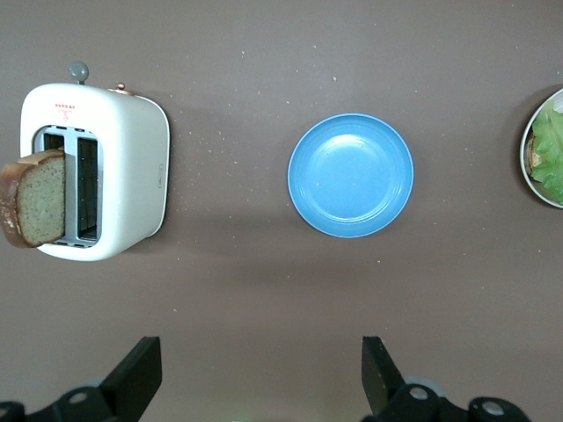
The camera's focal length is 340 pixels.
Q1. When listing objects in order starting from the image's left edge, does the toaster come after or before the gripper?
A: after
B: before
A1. B: before

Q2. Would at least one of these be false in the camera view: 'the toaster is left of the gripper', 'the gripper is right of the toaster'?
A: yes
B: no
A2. B: no

